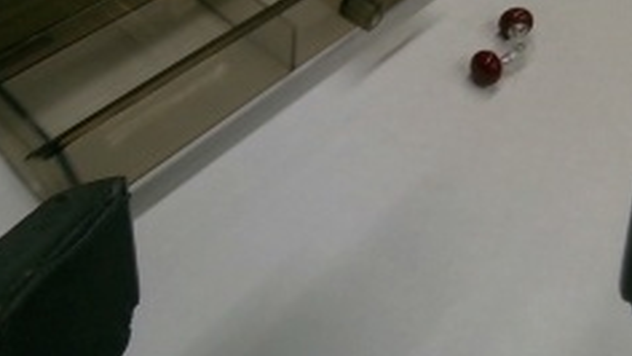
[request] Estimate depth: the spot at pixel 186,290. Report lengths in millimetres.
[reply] approx. 140 mm
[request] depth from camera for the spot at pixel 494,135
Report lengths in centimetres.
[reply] approx. 17.5 cm
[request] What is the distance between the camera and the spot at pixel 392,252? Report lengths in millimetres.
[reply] approx. 150 mm
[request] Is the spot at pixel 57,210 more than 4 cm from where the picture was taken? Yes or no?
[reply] yes
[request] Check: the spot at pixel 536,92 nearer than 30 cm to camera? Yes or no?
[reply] yes
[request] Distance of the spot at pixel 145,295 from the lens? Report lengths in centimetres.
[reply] approx. 13.9 cm
